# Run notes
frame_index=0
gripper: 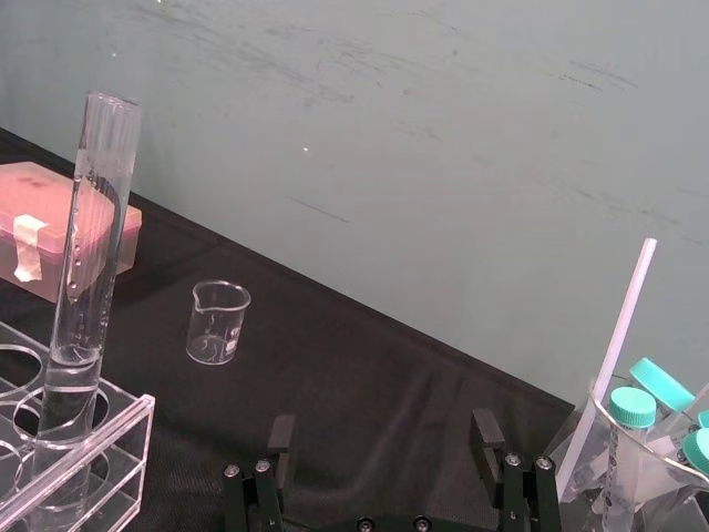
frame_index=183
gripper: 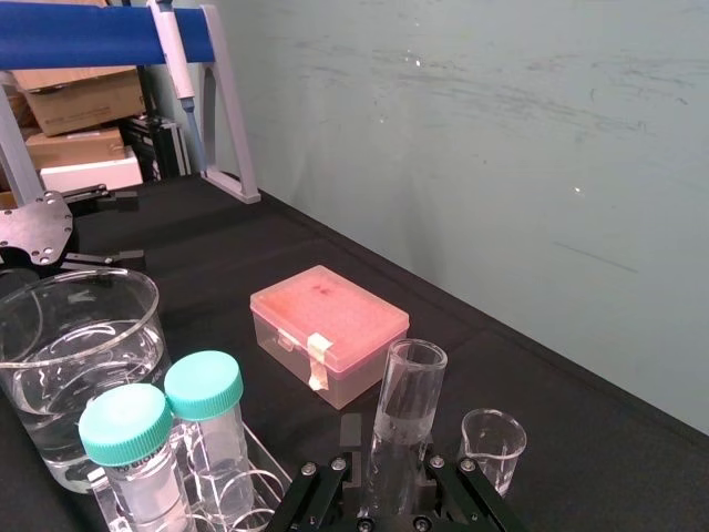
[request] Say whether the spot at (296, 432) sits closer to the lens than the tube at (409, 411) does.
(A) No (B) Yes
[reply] A
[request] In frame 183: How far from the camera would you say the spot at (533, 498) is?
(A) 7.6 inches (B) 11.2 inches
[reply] B
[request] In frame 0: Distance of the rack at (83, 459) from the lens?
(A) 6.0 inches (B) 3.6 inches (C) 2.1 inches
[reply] A
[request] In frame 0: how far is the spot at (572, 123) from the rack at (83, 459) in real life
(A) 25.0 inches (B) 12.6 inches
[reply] A
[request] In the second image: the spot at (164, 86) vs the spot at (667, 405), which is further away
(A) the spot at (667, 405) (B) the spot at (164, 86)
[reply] B
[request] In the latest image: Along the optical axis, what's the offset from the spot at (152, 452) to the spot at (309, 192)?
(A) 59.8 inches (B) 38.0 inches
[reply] B
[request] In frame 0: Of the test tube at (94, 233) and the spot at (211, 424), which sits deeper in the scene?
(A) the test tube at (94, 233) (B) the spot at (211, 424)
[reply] B
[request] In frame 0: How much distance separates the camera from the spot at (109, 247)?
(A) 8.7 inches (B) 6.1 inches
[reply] B
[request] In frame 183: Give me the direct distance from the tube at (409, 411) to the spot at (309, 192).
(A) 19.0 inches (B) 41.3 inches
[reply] B
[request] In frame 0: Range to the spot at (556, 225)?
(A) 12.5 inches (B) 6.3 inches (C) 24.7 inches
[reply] C
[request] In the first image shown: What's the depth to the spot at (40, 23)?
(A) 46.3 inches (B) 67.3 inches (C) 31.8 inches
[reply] C
